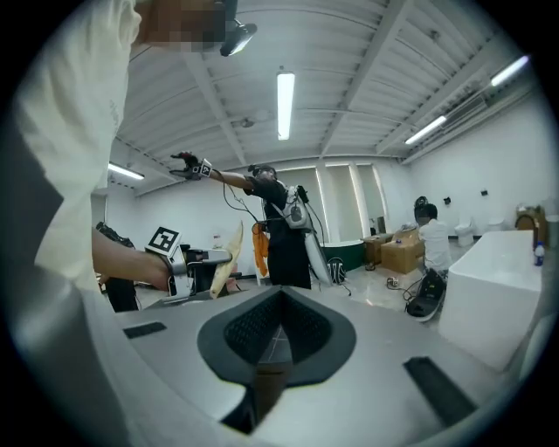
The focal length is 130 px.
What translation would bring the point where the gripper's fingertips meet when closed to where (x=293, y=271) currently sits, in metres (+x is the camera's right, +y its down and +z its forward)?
(0.119, 0.342, 0.877)

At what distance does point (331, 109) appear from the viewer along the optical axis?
64.68 inches

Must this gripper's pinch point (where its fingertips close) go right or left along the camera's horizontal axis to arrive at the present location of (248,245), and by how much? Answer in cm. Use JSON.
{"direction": "left", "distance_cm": 77.5}

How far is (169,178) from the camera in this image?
289.1cm

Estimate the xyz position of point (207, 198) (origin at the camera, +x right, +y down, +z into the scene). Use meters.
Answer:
(-1.968, -0.610, 3.329)

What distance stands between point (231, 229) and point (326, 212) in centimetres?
255.5

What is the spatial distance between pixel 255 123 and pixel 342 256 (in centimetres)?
309.4

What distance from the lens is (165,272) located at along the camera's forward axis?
0.671 feet

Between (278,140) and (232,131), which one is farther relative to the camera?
(278,140)

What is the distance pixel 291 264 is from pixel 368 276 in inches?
80.75

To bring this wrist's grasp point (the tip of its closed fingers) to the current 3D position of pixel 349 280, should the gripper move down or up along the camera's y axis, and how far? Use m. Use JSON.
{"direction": "down", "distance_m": 1.055}

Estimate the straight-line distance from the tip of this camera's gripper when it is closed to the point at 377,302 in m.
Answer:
2.021

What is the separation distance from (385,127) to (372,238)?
2761mm

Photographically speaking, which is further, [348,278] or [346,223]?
[346,223]

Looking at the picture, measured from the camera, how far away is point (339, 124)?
6.695 ft

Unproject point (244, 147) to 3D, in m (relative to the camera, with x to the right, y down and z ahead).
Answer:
(-0.812, -1.728, 2.783)

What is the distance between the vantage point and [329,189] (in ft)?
11.211

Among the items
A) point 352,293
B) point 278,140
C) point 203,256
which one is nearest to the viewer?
point 203,256

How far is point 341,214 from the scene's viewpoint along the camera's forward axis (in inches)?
136.16

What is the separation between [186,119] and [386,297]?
4021 mm

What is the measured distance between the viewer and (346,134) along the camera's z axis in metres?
2.625

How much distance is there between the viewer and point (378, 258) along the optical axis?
2.424 m

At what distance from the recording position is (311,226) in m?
0.996

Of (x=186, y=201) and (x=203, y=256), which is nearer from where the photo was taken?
(x=203, y=256)

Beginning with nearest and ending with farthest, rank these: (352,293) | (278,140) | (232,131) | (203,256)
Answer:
(203,256) → (352,293) → (232,131) → (278,140)

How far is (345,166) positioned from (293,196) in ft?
11.539

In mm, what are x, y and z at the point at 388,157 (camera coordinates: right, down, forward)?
(3824, -2209, 3523)
